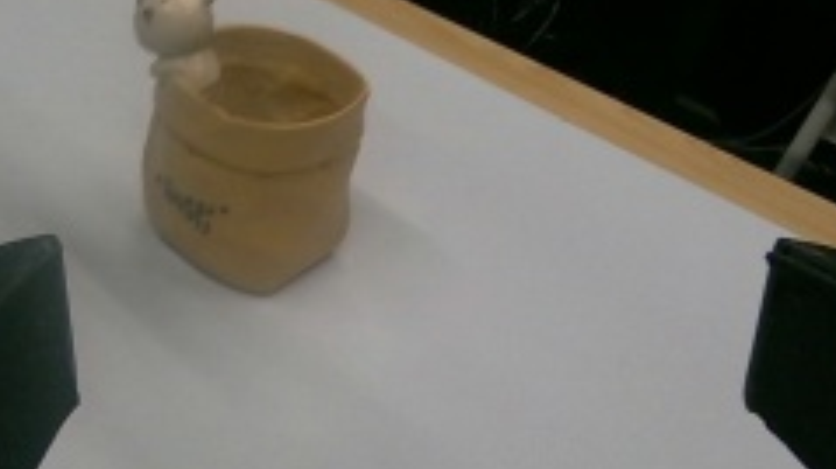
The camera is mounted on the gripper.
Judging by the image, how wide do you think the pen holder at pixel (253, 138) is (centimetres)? roughly 7 centimetres
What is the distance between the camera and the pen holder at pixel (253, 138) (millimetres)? Roughly 249 millimetres from the viewpoint.
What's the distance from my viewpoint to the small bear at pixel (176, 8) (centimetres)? 25 centimetres or so.
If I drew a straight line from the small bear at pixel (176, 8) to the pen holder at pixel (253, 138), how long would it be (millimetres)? roughly 51 millimetres
